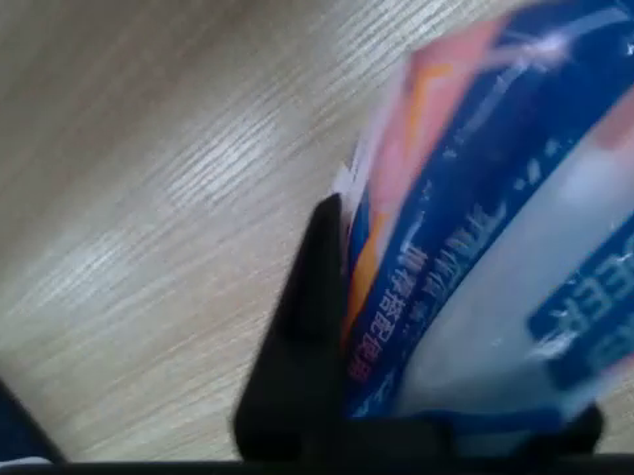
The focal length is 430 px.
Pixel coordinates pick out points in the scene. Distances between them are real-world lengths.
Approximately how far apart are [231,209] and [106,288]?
0.345 ft

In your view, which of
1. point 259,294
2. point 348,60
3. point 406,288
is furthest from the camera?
point 259,294

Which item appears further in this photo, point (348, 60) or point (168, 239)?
point (168, 239)

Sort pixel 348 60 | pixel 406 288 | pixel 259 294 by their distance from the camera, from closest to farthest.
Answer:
pixel 406 288, pixel 348 60, pixel 259 294

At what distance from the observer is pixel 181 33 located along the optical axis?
215 mm

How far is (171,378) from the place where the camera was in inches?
10.88

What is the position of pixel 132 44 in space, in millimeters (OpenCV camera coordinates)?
(-94, -99, 226)

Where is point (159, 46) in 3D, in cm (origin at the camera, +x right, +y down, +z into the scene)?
(-7.9, -9.6, 22.1)

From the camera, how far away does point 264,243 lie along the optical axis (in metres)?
0.23

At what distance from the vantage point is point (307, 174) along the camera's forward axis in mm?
213

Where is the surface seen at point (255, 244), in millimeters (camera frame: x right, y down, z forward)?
(-32, 4, 232)

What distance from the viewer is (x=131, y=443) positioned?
11.98 inches

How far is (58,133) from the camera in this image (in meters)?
0.26

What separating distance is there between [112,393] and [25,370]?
0.07 meters

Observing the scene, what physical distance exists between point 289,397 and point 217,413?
0.23 metres

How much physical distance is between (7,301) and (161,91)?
19.3 centimetres

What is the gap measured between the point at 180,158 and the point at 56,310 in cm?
14.5

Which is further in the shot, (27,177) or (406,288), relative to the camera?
(27,177)

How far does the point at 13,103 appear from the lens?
260mm

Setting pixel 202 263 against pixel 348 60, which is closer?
pixel 348 60

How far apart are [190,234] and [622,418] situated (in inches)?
9.41

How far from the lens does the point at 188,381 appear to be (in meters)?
0.27

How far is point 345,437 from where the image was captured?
0.204 feet
